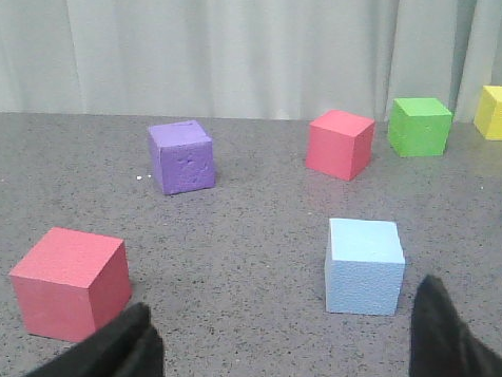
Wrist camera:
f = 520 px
Would a ruler show the red cube near column 71, row 283 as wider than 4 centimetres?
[a] No
[b] Yes
b
